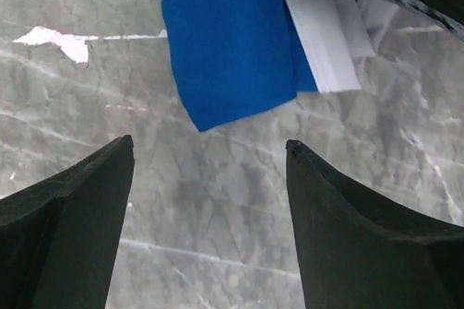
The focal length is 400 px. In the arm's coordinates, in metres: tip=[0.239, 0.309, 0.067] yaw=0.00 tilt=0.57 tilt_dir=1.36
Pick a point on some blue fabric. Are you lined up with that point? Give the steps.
Blue fabric: pixel (240, 66)
Where the gripper would land: (201, 125)
Gap right in the image ≈ 0.016 m
Gap up in the image ≈ 0.025 m
Image right, in the arm's axes = (cos(yaw), sin(yaw)) = (cos(0.00), sin(0.00)) = (1.000, 0.000)
Image up, in the arm's axes = (-sin(yaw), cos(yaw)) = (0.000, 1.000)
Move = gap right × image right + gap up × image up = 0.016 × (1.000, 0.000) + 0.025 × (0.000, 1.000) = (0.016, 0.025) m
New position = tip + move = (0.239, 0.309) + (0.016, 0.025) = (0.255, 0.334) m
Distance to move = √(0.016² + 0.025²) = 0.030 m
Lined up (within 0.02 m)? 0.030 ≥ 0.02, so no
